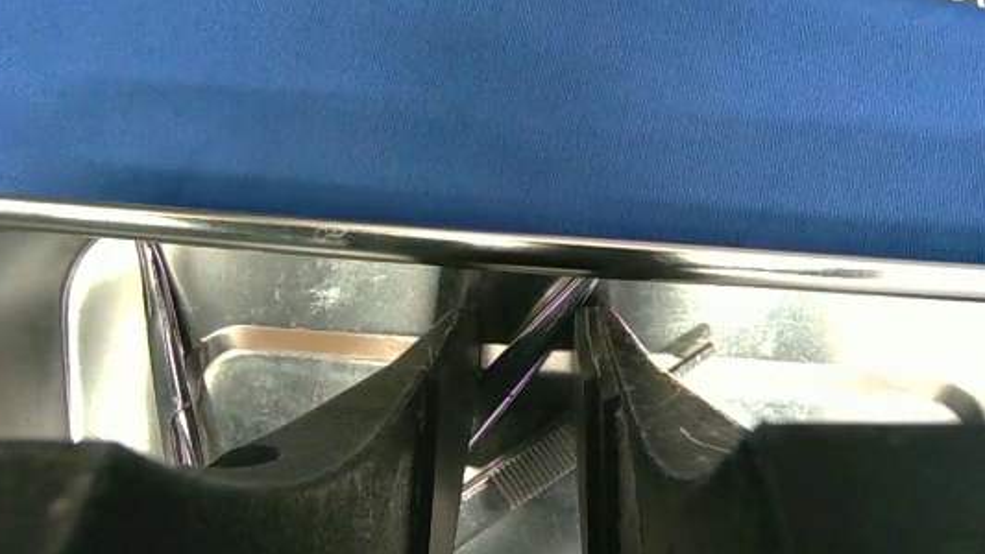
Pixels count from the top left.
* **the blue cloth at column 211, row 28 left-right relation to gripper:** left
* **jaw tips to the blue cloth forward along the gripper's axis:** 3.8 centimeters
